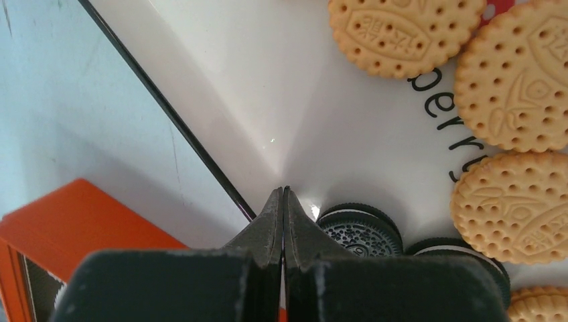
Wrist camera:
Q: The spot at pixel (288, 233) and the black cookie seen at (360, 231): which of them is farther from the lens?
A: black cookie seen at (360, 231)
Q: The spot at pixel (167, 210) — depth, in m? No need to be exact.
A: 0.20
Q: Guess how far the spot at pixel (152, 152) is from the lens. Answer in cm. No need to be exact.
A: 17
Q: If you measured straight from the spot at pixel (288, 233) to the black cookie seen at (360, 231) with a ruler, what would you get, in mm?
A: 48
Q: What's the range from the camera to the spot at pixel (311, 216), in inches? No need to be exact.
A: 6
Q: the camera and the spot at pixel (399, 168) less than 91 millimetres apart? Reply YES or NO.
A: NO
